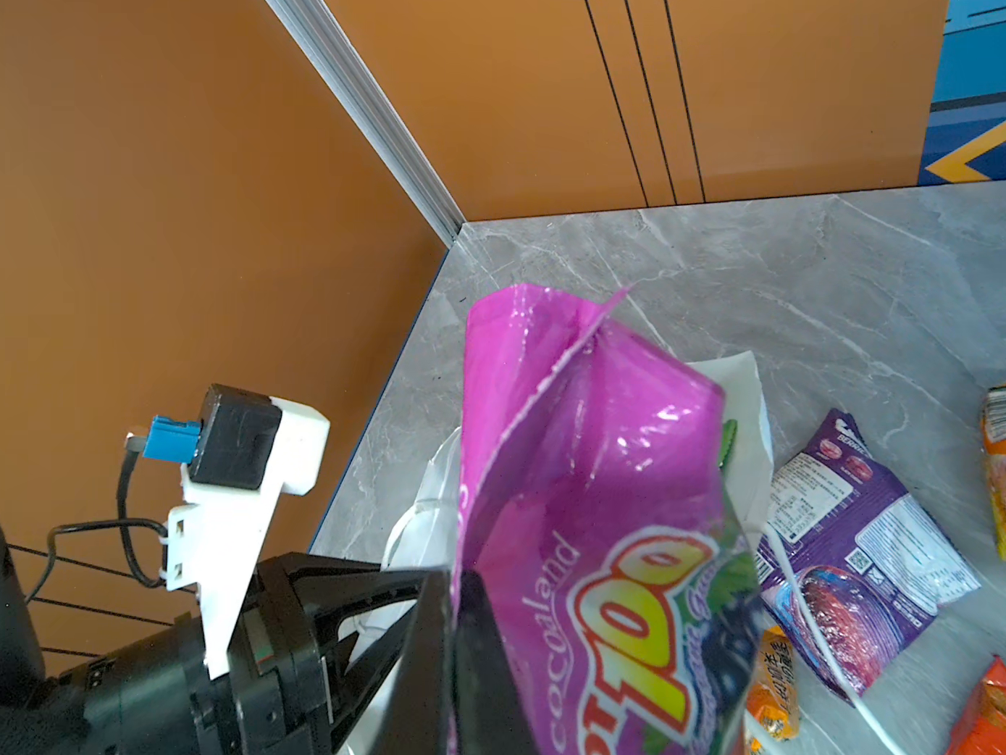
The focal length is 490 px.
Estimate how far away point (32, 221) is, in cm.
44.9
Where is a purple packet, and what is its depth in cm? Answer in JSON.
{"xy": [881, 569], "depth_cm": 33.7}
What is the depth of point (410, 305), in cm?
83.1
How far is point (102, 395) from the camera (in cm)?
49.9
